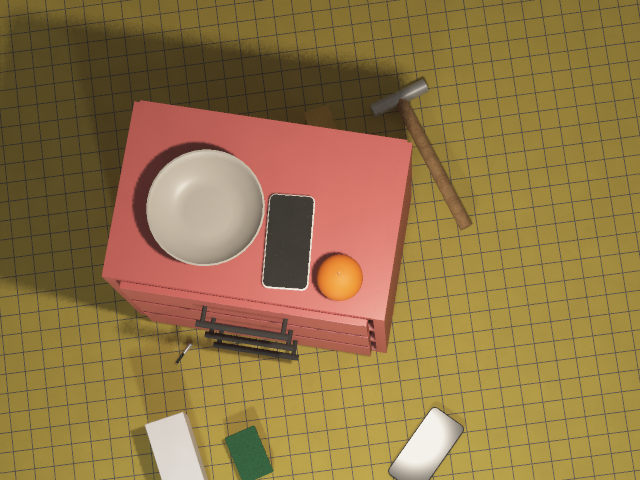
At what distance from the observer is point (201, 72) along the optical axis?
11.076 feet

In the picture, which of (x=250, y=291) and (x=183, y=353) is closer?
(x=250, y=291)

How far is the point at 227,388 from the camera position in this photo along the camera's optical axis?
326.7cm

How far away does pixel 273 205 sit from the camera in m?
2.867

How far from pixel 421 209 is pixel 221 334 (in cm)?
48.5

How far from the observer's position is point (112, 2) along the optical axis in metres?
3.408

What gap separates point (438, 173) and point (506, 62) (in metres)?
0.253

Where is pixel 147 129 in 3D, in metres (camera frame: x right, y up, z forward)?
(-0.278, 0.178, 2.907)

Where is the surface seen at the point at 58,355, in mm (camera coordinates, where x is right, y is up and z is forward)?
(-478, -211, 3292)

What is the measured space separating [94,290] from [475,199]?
720 mm

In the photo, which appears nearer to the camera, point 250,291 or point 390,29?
point 250,291

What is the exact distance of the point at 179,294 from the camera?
2.877m

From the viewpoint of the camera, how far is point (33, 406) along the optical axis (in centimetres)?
327.7

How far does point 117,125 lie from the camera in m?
3.365

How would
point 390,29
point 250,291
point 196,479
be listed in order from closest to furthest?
point 250,291 → point 196,479 → point 390,29

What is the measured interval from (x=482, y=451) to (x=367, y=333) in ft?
1.396

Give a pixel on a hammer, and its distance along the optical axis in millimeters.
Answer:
(423, 145), 3305 millimeters

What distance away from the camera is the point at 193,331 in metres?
3.289
